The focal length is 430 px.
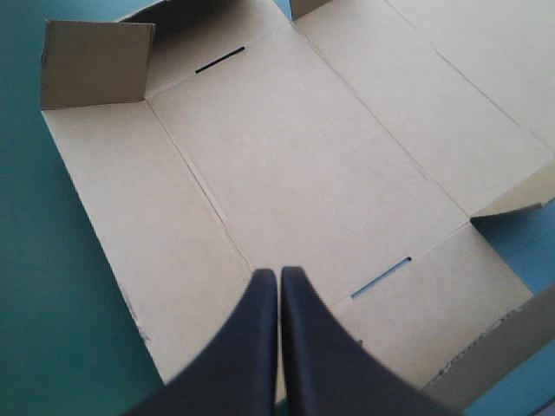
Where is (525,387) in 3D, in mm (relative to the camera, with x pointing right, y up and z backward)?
(182, -146, -312)

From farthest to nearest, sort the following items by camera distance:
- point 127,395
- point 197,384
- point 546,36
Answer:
point 546,36, point 127,395, point 197,384

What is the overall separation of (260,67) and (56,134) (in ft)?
0.676

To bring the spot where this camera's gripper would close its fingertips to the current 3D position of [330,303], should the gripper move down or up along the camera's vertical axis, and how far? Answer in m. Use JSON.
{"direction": "down", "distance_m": 0.063}

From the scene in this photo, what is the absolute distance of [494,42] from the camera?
434 millimetres

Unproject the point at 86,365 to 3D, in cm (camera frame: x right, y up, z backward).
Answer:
(-14.9, -14.2, -34.3)

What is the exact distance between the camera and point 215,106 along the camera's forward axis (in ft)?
1.426

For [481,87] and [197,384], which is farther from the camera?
[481,87]

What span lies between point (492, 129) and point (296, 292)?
0.364m

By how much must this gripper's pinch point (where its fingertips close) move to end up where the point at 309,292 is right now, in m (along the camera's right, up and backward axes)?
(0.007, 0.007, 0.020)

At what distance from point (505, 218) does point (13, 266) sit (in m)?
0.426

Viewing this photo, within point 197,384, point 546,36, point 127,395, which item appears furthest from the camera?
point 546,36

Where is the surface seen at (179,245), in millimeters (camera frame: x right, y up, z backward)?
(-79, -50, -363)

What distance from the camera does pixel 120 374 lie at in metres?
0.338

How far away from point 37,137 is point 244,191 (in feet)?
0.726

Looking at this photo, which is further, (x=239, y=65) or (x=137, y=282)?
(x=239, y=65)

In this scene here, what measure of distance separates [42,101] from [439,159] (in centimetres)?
36.1

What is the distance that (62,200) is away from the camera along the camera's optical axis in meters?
0.405

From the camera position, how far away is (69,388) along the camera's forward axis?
0.337 m

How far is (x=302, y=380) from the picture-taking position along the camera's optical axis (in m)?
0.067

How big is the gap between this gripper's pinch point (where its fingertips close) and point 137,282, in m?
0.244

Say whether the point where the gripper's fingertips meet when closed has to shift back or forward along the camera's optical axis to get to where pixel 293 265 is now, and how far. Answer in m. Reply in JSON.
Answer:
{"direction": "forward", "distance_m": 0.243}

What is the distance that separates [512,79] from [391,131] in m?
0.128

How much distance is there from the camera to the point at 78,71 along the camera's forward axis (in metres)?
0.380

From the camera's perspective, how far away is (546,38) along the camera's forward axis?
16.99 inches

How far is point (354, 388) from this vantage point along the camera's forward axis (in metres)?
0.064

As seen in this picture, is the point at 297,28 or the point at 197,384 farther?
the point at 297,28
